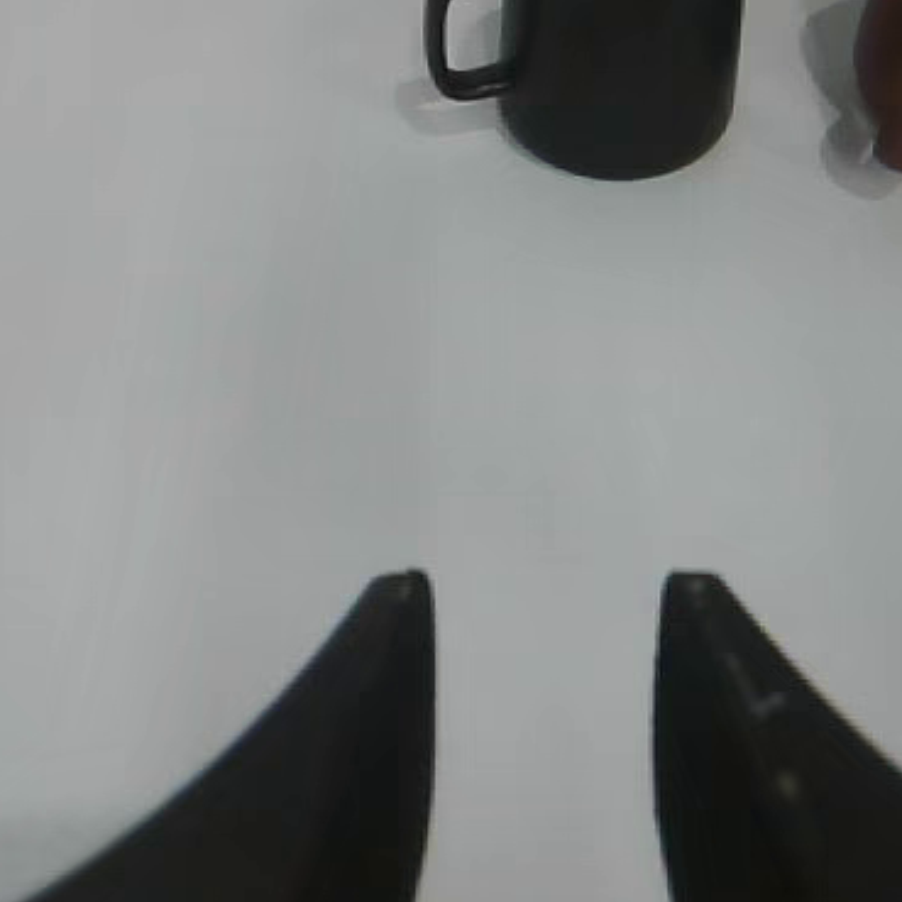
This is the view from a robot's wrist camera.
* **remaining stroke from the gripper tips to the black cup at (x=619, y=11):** 30 centimeters
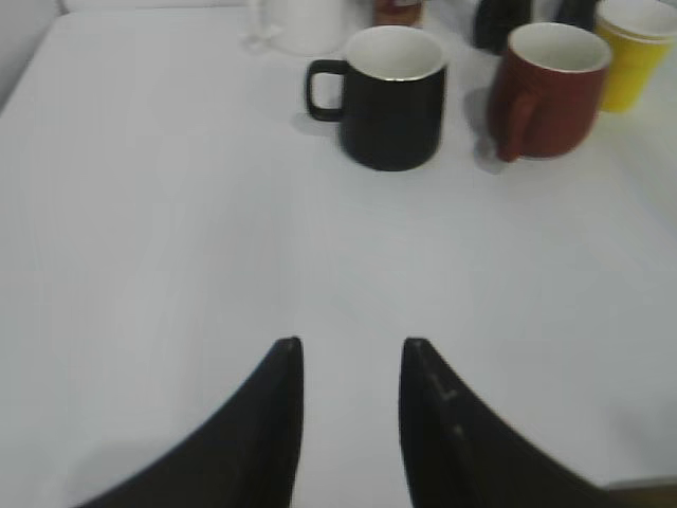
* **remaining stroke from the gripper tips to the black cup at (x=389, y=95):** 30 centimeters
